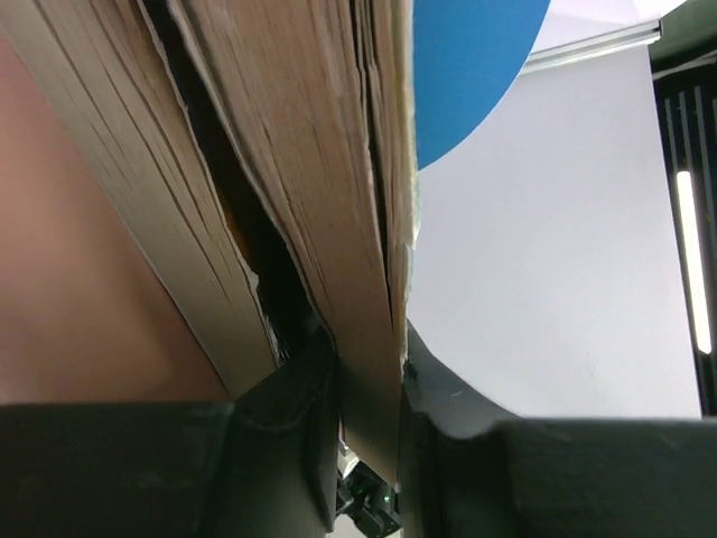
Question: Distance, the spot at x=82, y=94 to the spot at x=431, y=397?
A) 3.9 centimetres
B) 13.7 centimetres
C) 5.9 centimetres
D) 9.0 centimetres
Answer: D)

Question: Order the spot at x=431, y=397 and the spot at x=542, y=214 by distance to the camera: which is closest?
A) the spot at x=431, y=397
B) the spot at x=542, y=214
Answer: A)

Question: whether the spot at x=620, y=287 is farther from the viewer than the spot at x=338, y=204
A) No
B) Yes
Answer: B)

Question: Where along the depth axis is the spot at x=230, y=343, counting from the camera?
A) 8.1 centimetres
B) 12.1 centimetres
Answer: B)

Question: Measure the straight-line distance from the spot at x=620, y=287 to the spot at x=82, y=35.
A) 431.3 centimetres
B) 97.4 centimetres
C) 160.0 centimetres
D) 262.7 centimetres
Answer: B)

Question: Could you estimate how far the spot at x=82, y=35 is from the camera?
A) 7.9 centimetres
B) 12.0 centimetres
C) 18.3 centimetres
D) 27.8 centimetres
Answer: A)

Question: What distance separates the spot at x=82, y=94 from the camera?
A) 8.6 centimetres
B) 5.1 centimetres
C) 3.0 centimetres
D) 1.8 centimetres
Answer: A)

